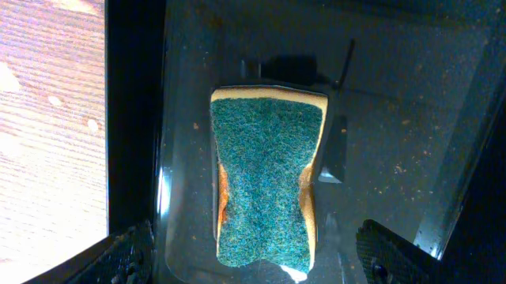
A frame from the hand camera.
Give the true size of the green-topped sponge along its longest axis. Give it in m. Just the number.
0.088

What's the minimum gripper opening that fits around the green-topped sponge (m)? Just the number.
0.045

